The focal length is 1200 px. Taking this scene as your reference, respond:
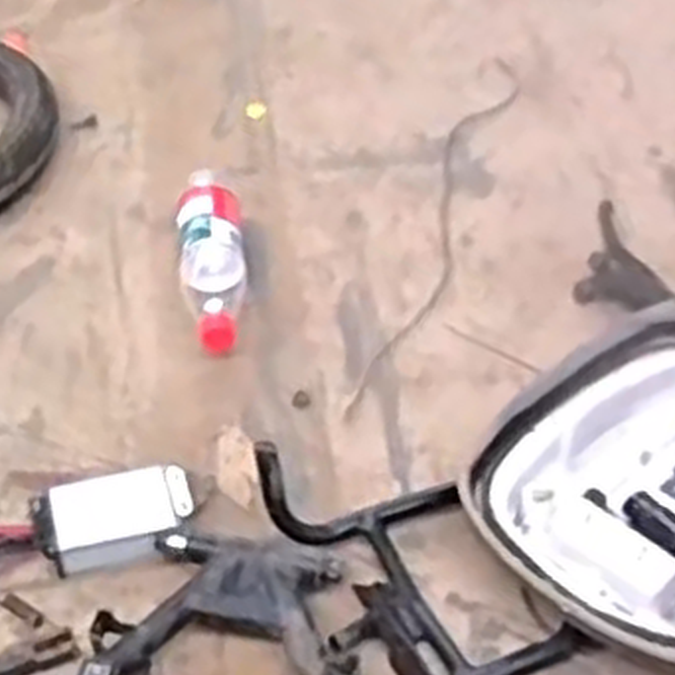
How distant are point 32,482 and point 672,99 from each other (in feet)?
2.630

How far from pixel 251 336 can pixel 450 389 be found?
19.0 cm

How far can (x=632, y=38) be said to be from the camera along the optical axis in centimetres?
144.6

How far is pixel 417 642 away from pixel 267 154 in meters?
0.596

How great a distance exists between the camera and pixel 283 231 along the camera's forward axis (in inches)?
48.11

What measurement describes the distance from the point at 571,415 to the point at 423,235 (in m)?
0.282

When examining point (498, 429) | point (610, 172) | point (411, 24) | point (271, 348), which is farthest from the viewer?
point (411, 24)

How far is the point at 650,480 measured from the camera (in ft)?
3.159

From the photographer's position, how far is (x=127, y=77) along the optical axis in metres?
1.411

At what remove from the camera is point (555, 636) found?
0.881 m

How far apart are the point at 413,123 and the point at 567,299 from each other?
0.962 feet

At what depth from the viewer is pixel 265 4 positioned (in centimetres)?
153.4

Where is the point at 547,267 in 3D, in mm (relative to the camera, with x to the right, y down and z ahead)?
(194, -64, 1187)

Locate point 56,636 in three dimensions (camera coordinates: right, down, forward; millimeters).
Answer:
(-209, 223, 868)

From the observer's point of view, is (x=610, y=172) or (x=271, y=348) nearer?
(x=271, y=348)

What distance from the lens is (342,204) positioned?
1.259m

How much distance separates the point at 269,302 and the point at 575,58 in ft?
1.651

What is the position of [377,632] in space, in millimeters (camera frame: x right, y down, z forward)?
(30, 217, 886)

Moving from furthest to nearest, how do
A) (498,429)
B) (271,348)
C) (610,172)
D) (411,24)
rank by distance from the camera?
(411,24) → (610,172) → (271,348) → (498,429)

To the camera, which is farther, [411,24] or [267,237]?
[411,24]

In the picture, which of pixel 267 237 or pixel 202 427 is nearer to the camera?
pixel 202 427

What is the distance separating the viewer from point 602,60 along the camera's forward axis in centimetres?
141.7

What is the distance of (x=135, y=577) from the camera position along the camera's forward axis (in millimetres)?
943
